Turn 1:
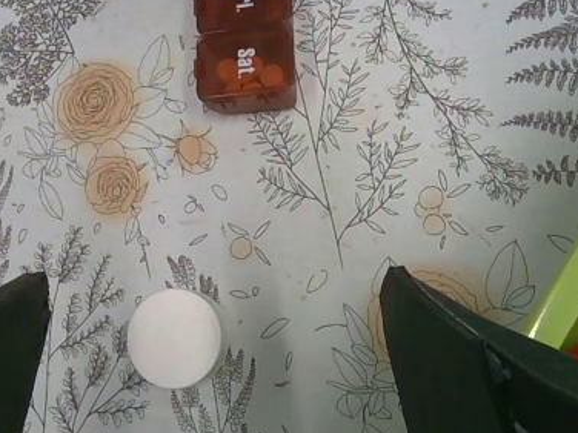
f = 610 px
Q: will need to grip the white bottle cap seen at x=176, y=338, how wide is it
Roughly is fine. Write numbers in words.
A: Four centimetres
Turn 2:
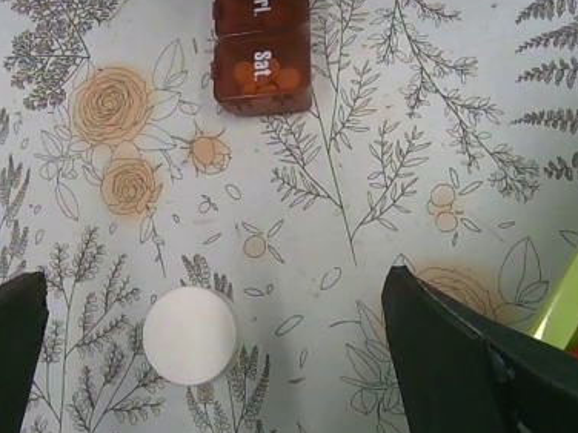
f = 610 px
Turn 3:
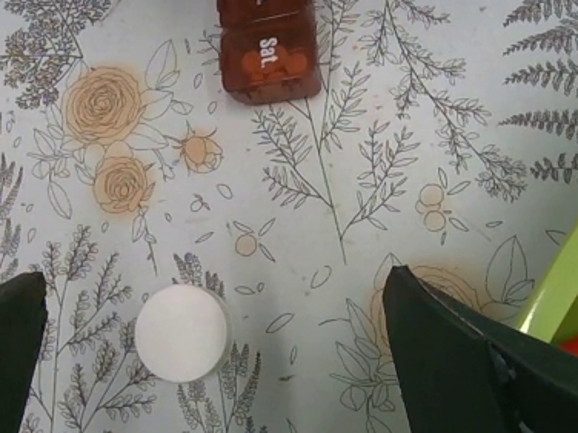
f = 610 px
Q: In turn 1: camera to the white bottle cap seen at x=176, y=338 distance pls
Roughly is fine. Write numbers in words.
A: Twenty-three centimetres
